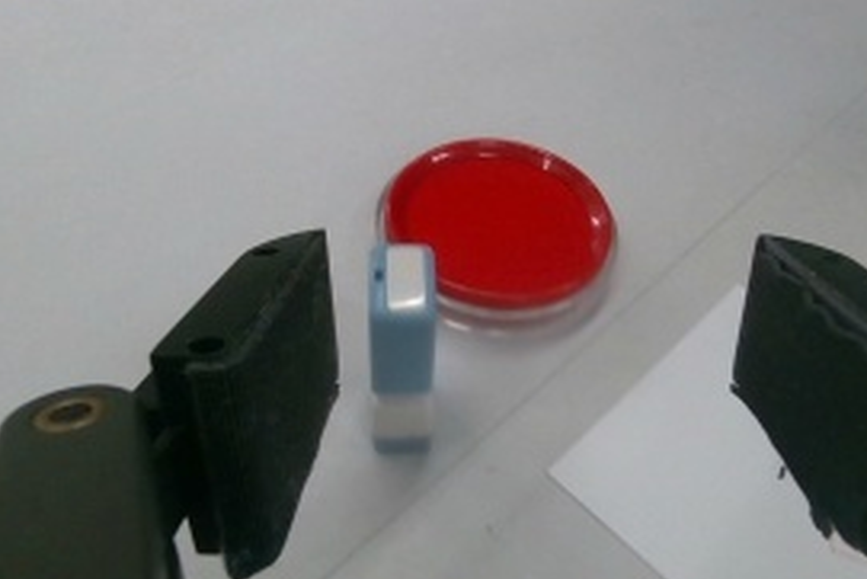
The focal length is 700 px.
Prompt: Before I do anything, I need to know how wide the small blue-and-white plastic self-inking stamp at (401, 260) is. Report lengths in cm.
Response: About 1.4 centimetres

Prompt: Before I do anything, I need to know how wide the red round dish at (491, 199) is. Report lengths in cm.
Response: About 7.5 centimetres

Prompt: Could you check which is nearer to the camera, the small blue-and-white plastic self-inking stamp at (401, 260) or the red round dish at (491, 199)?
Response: The small blue-and-white plastic self-inking stamp

